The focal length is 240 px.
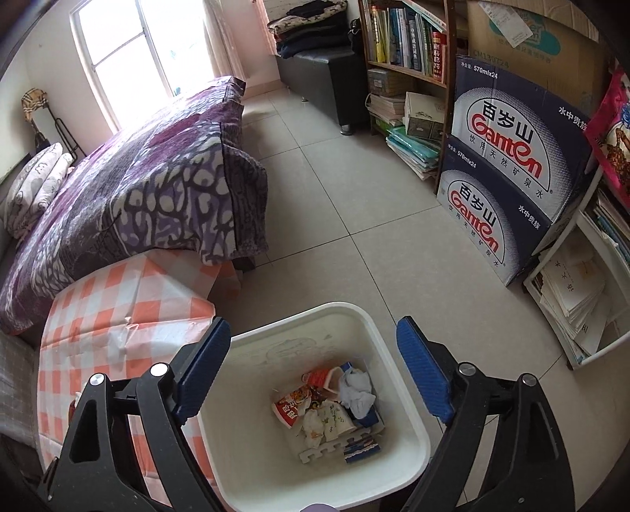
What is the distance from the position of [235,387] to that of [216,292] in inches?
12.82

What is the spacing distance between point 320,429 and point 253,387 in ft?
0.50

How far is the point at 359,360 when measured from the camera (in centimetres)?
37.4

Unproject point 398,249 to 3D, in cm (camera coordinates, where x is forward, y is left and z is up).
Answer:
(62.1, -22.2, 2.2)

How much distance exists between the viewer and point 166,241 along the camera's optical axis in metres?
0.43

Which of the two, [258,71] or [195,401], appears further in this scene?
[258,71]

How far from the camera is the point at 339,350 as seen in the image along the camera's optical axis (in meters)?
0.38

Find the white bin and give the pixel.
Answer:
[401,465]

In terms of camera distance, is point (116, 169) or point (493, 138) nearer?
point (493, 138)

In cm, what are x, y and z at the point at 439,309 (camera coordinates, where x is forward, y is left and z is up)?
(50.4, -28.8, -12.2)

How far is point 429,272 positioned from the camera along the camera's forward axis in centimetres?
56.3

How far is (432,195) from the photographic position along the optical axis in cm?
71.9

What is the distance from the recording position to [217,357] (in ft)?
0.29

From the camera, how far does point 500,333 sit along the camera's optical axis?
429mm

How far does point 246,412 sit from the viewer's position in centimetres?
31.3

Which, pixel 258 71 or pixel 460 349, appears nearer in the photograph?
pixel 460 349

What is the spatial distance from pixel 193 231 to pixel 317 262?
32.7 centimetres

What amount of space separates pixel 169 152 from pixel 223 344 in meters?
0.53

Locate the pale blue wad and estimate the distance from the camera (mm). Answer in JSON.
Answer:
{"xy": [356, 390], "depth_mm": 351}
